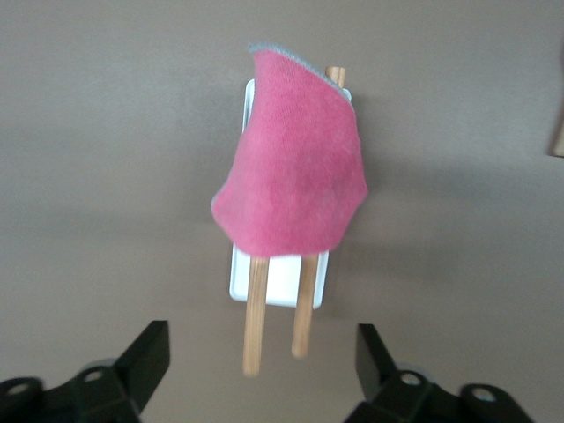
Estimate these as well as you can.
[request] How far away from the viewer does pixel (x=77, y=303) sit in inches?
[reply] 16.0
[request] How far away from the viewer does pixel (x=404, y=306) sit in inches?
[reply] 15.7
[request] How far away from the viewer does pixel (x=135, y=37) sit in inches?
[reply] 13.4
